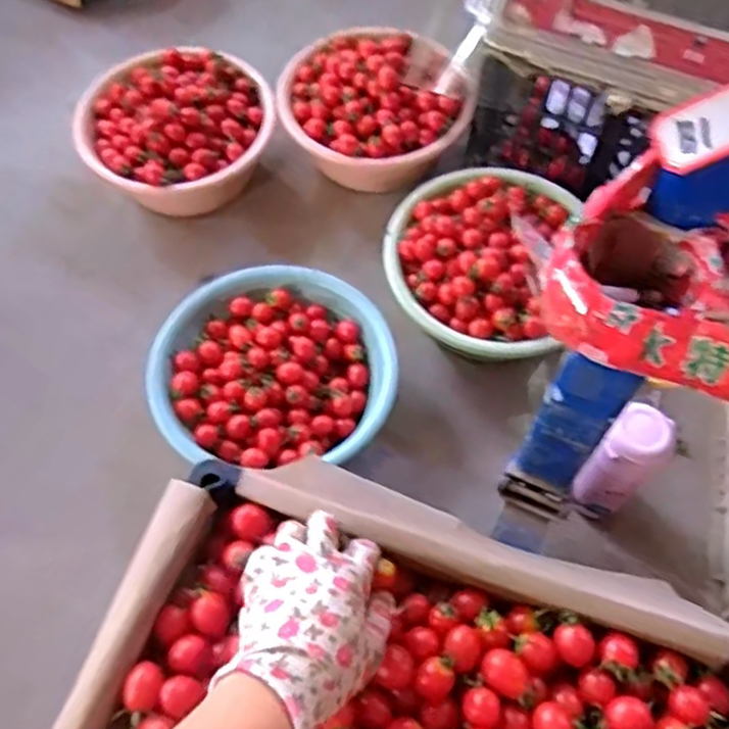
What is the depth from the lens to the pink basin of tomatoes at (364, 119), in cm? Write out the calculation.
Edges: (276, 106), (475, 106)
Actual size across the view ~ 27.5 cm
Size in the image = 475 - 276 = 199 px
Focal length ~ 740 px
Depth = focal length * actual size / size in the image = 740 * 27.5 / 199 = 102.3 cm
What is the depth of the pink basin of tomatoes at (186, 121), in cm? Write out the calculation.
Edges: (71, 126), (274, 126)
Actual size across the view ~ 27.6 cm
Size in the image = 274 - 71 = 203 px
Depth = focal length * actual size / size in the image = 740 * 27.6 / 203 = 100.6 cm
